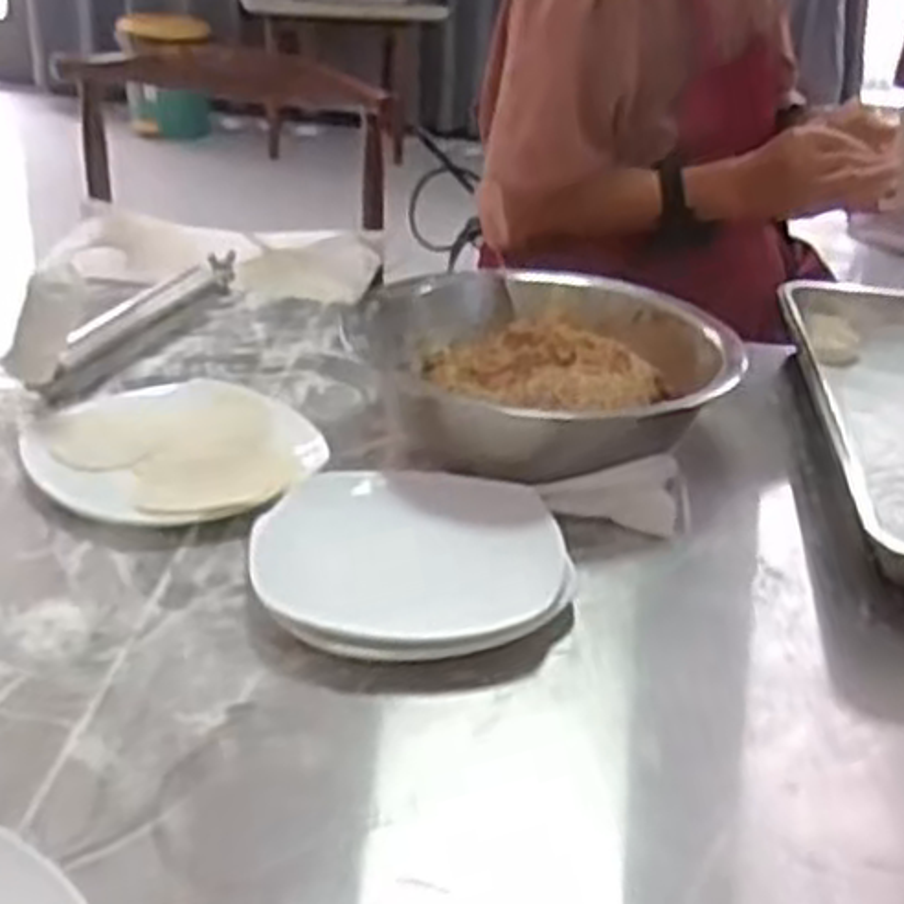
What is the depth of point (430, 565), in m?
0.745
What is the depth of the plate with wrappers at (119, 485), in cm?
85.4
